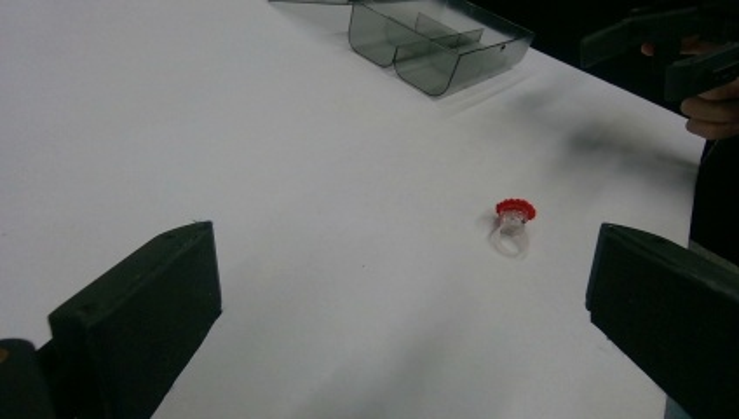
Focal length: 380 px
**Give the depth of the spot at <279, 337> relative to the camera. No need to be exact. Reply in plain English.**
From the viewpoint of this photo, the spot at <279, 337> is 15 centimetres away.

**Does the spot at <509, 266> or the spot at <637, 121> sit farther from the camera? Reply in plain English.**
Of the spot at <509, 266> and the spot at <637, 121>, the one with the larger depth is the spot at <637, 121>.

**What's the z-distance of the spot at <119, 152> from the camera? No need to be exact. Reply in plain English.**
The range from the camera to the spot at <119, 152> is 21 centimetres.

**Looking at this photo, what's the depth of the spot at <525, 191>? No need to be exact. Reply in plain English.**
In camera coordinates, the spot at <525, 191> has a depth of 27 centimetres.

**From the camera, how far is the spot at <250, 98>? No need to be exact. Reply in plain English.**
The spot at <250, 98> sits 28 centimetres from the camera.

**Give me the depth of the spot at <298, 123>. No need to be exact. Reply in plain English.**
From where the picture was taken, the spot at <298, 123> is about 27 centimetres away.

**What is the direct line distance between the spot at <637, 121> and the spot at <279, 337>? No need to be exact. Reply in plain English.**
Going straight from the spot at <637, 121> to the spot at <279, 337> covers 47 centimetres.

